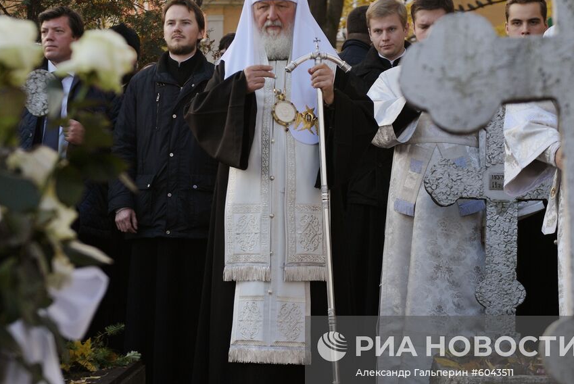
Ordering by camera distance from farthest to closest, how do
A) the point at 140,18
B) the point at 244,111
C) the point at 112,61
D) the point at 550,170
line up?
the point at 140,18, the point at 244,111, the point at 550,170, the point at 112,61

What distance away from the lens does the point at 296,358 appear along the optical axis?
6199mm

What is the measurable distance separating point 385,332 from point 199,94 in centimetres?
182

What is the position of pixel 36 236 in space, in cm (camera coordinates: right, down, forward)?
(-50, 9, 227)

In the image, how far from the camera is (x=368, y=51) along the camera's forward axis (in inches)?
322

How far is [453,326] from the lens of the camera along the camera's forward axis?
6.66m

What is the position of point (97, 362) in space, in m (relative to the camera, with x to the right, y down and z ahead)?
(-1.03, 0.92, 6.19)

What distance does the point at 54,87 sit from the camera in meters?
2.34

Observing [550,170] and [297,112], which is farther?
[297,112]

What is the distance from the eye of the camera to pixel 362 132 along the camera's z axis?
256 inches

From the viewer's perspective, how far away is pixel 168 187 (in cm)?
735

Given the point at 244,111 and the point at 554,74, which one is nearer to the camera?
the point at 554,74

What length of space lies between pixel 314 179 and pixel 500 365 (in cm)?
159

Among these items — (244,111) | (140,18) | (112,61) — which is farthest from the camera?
(140,18)

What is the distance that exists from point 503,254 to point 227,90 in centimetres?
178

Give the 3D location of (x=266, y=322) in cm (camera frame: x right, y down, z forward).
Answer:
(-11, 71, 621)

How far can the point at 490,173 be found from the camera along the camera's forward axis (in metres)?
6.02

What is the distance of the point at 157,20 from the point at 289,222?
6.37 metres

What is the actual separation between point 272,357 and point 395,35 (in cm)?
253

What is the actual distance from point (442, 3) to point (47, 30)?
259 cm

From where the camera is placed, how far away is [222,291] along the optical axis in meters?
6.44

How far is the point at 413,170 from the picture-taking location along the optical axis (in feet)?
22.5

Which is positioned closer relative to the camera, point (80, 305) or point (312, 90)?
point (80, 305)
